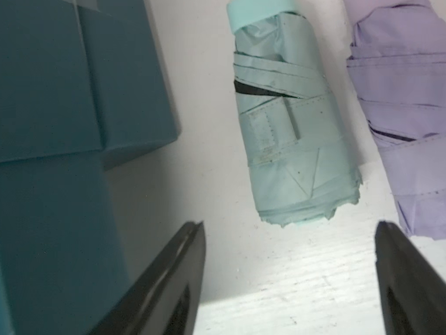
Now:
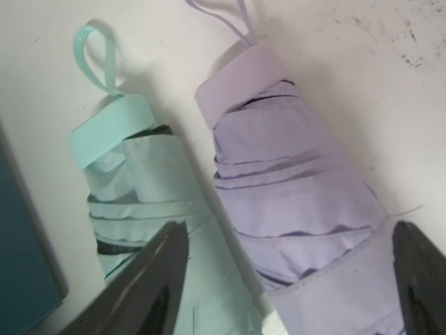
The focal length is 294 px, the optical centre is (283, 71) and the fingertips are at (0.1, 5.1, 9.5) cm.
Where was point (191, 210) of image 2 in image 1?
[324, 80]
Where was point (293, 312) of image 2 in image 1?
[411, 161]
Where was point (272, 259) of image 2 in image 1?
[399, 121]
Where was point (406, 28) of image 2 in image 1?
out of view
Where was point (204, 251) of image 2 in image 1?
[330, 112]
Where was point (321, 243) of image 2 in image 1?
out of view
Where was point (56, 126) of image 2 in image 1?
[198, 0]
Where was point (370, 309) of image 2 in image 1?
out of view
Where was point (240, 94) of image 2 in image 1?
out of view
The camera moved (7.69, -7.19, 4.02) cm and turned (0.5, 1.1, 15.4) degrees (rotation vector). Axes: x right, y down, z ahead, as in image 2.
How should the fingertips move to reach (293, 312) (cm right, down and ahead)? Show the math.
Match in image 1: (411, 161)
Lens distortion: small
Corrected for the turn = (411, 161) rotated by (-0.5, -1.1, -15.4) degrees = (424, 127)
Parallax in y = 127 − 312 = -185 px
Pixels from centre = 127 − 71 = 56 px
Depth = (focal length × move down − pixels from centre × move ahead) ÷ parallax = (294 × (-7.19) − 56 × 4.02) ÷ (-185) = (-2113.86 − 225.12) ÷ (-185) = -2338.98 ÷ (-185) = 12.6 cm
Right of the camera ≈ 0.4 cm
Down from the camera ≈ 9.6 cm
Offset = (right, down, depth) − fingertips = (0.4, 9.6, 12.6) − (0.1, 5.1, 9.5) = (0.3, 4.5, 3.1) cm
Would the fingertips close on that exact spot? no
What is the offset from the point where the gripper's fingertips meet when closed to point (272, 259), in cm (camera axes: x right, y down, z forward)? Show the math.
Match in image 1: (399, 121)
Lens distortion: small
Corrected for the turn = (399, 121) rotated by (-0.5, -1.1, -15.4) degrees = (402, 92)
Parallax in y = 92 − 259 = -167 px
Pixels from centre = 92 − 71 = 21 px
Depth = (focal length × move down − pixels from centre × move ahead) ÷ parallax = (294 × (-7.19) − 21 × 4.02) ÷ (-167) = (-2113.86 − 84.42) ÷ (-167) = -2198.28 ÷ (-167) = 13.2 cm
Right of the camera ≈ -0.5 cm
Down from the camera ≈ 7.9 cm
Offset = (right, down, depth) − fingertips = (-0.5, 7.9, 13.2) − (0.1, 5.1, 9.5) = (-0.6, 2.8, 3.7) cm
Would the fingertips close on that exact spot? no
